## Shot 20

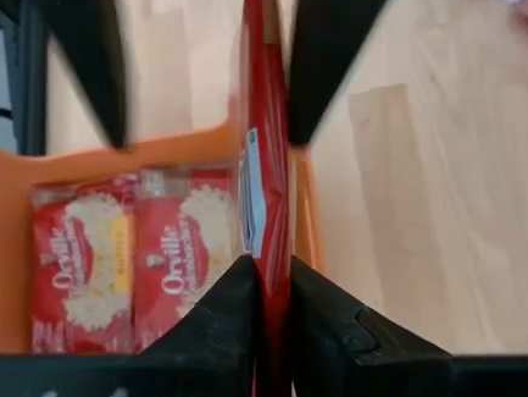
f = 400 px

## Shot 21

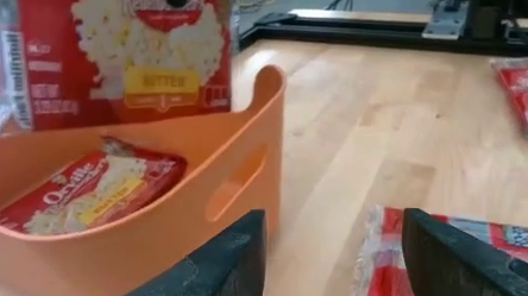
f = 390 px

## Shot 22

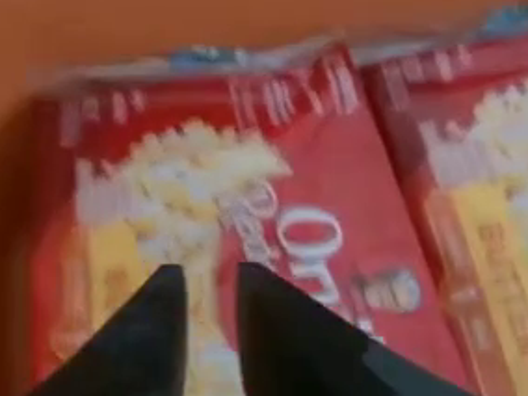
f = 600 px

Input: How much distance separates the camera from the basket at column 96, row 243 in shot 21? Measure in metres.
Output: about 0.157 metres
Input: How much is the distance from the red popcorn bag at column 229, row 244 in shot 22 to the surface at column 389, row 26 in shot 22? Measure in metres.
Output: about 0.091 metres
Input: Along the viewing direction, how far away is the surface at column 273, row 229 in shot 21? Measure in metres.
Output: about 0.292 metres
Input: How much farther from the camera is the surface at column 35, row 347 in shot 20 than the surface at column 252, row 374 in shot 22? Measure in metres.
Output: 0.209 metres
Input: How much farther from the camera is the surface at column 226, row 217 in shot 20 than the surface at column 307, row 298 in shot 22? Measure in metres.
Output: 0.212 metres
